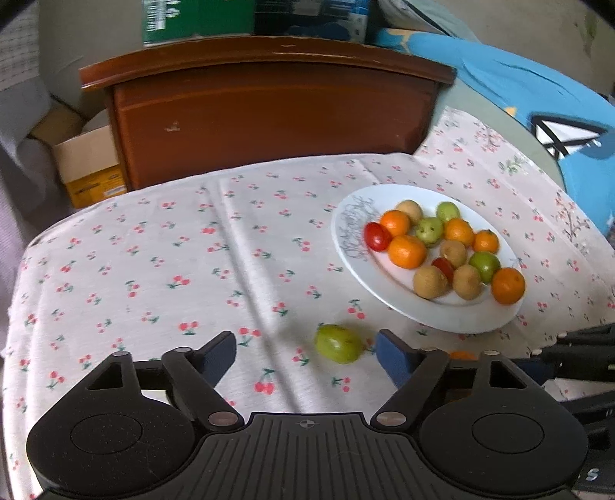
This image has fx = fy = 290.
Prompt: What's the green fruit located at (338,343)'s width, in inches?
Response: Approximately 0.9 in.

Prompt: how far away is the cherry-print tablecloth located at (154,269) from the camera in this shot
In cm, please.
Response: It's about 22.0 cm away.

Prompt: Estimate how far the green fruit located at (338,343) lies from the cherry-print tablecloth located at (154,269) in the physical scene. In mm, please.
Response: Best guess: 164 mm.

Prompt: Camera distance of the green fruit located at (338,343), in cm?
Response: Maybe 17.1 cm.

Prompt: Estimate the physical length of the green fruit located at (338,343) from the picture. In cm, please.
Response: Maybe 3.2 cm.

